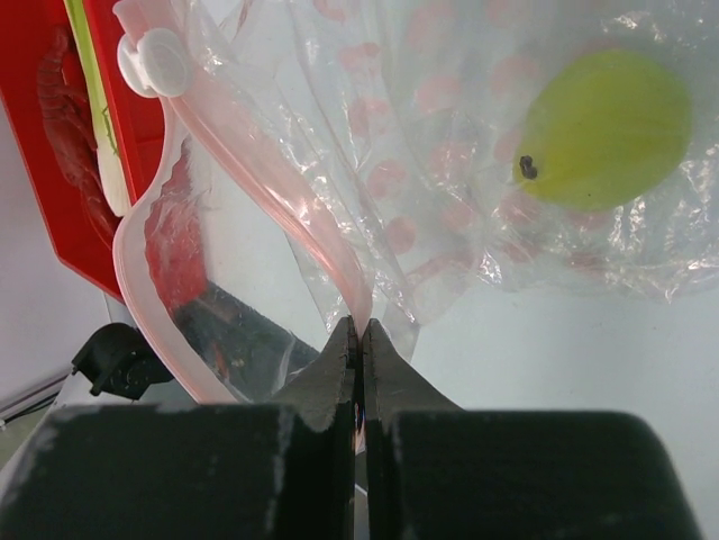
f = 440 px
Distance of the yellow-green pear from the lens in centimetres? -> roughly 25.0 centimetres
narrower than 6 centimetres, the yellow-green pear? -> no
